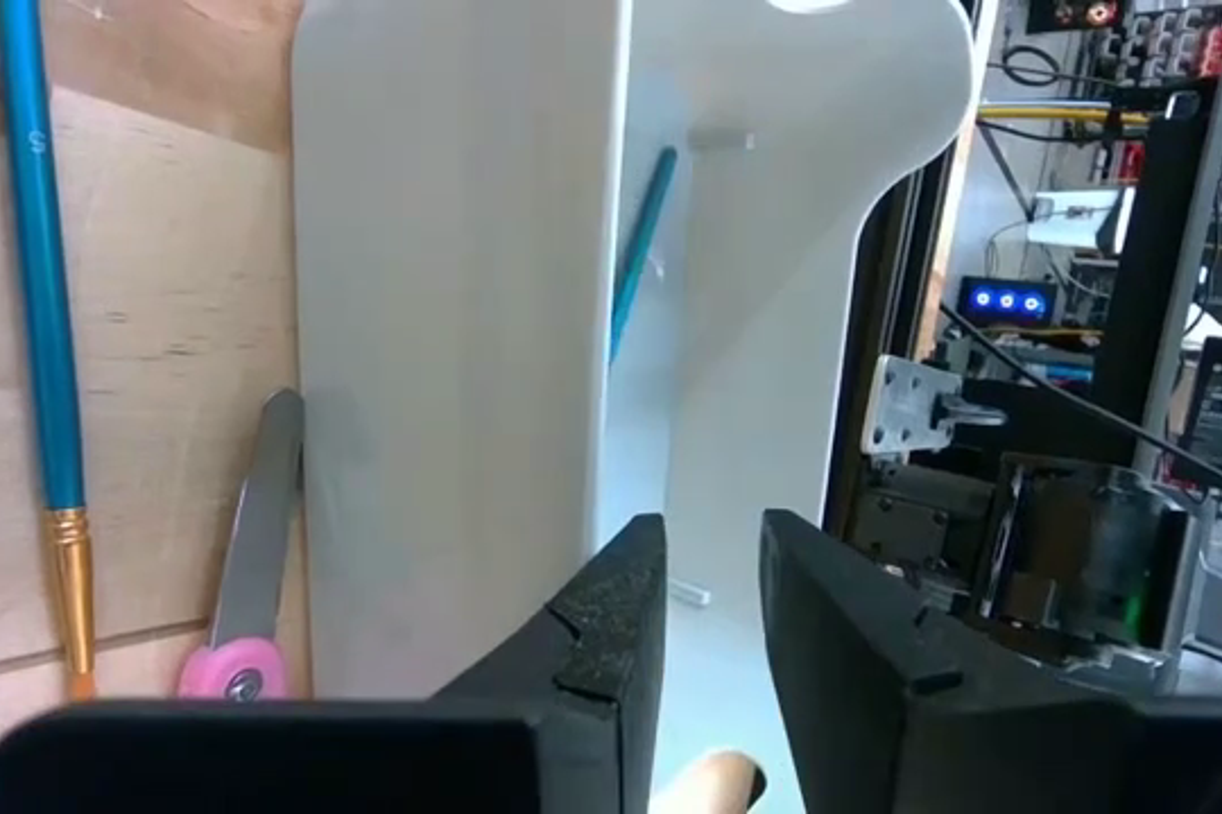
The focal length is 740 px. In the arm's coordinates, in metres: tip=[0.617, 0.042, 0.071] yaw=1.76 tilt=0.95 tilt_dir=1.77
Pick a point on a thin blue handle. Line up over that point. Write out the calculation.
Thin blue handle: at (21, 53)
Spot straight below the gripper: (376, 431)
Offset right in the image ≈ -0.045 m
Offset up in the image ≈ 0.068 m
Image right, in the arm's axes = (cos(yaw), sin(yaw)) = (cos(1.76), sin(1.76)) = (-0.188, 0.982)
Image up, in the arm's axes = (-sin(yaw), cos(yaw)) = (-0.982, -0.188)
Move = offset right × image right + offset up × image up = -0.045 × (-0.188, 0.982) + 0.068 × (-0.982, -0.188) = (-0.058, -0.057) m
New position = tip + move = (0.617, 0.042) + (-0.058, -0.057) = (0.559, -0.015) m
Distance to move = √((-0.058)² + (-0.057)²) = 0.081 m
Lined up before the move (within 0.02 m)? 0.081 ≥ 0.02, so no
